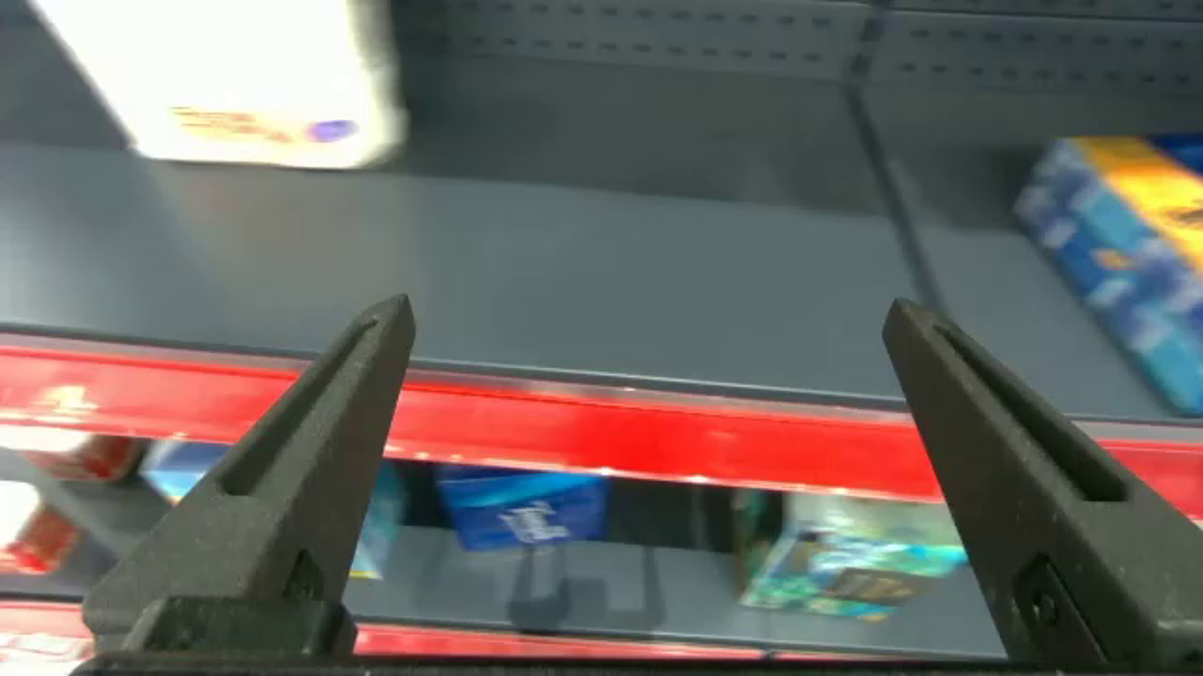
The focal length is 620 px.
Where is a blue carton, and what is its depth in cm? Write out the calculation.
Position in the image: (515, 507)
Edge pixels: (446, 507), (606, 507)
Size in pixels = 606 − 446 = 160 px
Physical size ≈ 15.2 cm
Depth = focal length × physical size / size in pixels = 620 × 15.2 / 160 = 58.9 cm
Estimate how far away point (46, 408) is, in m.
0.276
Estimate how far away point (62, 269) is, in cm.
31.0
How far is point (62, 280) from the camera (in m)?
0.304
